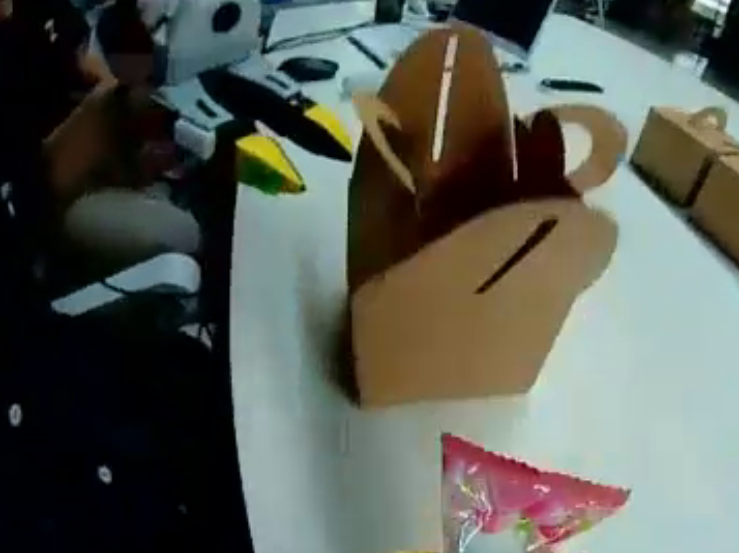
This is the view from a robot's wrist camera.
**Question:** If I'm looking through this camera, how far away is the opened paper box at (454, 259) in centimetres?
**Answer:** 15.8 cm

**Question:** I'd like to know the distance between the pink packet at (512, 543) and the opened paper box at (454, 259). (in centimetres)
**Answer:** 10.0 cm

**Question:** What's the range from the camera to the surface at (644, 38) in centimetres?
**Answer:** 442.3 cm

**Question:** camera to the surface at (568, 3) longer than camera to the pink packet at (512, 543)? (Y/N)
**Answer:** Y

